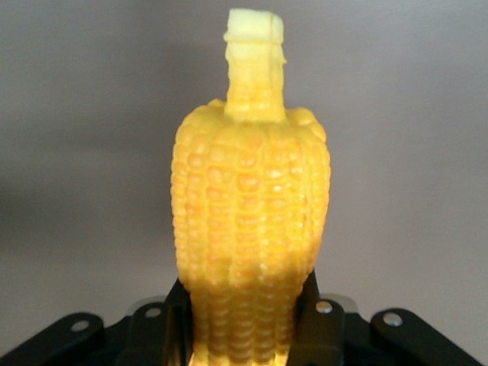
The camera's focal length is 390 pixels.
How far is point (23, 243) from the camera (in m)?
0.339
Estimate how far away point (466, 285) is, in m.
0.349
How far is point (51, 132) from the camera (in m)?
0.296
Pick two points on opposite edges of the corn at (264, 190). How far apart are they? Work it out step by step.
True size ≈ 4.8 cm
Edges: (171, 190), (328, 190)
Apparent size = 328 - 171 = 157 px
